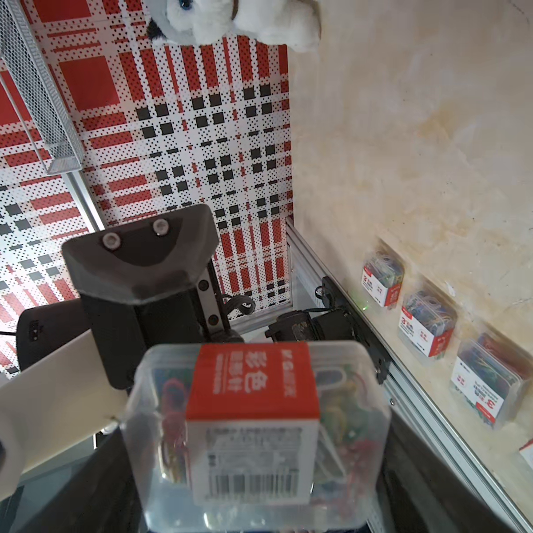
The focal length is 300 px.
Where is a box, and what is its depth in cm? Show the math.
Pixel: (487, 380)
Edges: (468, 405), (508, 352)
Size in pixels = sqrt((508 - 468)^2 + (405 - 352)^2) = 66 px
Physical size ≈ 5.8 cm
Depth = focal length * physical size / size in pixels = 300 * 5.8 / 66 = 26.4 cm
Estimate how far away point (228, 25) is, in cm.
37.3
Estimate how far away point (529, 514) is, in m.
0.279
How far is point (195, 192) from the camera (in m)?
0.660
